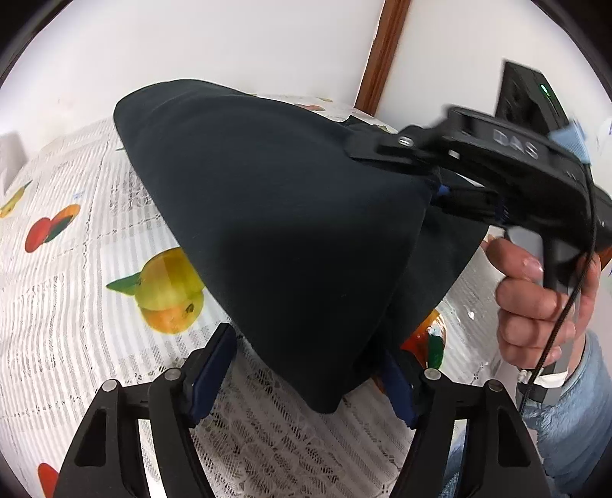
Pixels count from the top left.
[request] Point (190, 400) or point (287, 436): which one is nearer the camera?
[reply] point (190, 400)
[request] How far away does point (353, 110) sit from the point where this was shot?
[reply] 22.1 inches
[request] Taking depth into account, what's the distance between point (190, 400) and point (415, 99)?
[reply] 32.3 inches
